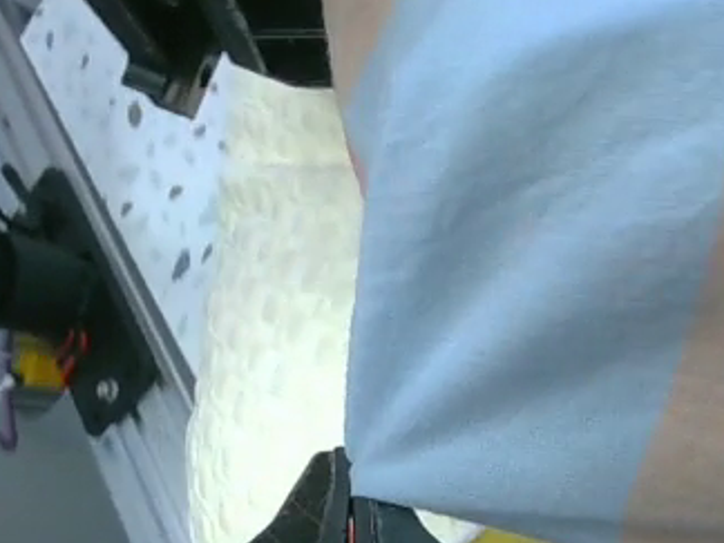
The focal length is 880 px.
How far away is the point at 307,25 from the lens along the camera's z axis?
0.190 metres

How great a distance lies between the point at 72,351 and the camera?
0.581m

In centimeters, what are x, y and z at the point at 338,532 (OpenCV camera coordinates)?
(-0.3, 3.2, 10.5)

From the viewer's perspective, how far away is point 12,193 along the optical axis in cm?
67.9

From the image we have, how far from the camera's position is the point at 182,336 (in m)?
0.535

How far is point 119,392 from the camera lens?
21.57 inches

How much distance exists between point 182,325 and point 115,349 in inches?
2.16

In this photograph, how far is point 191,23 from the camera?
0.640 ft

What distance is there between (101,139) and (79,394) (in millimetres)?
179

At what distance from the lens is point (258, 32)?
187 millimetres

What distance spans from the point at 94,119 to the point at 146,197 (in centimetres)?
9.3

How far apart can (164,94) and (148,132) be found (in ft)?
1.339

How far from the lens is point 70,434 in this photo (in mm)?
582

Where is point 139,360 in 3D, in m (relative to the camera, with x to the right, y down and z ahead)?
(-0.138, 0.056, 0.542)

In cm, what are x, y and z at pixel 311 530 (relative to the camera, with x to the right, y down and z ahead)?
(-0.6, 3.1, 10.4)

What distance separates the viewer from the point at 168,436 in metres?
0.524
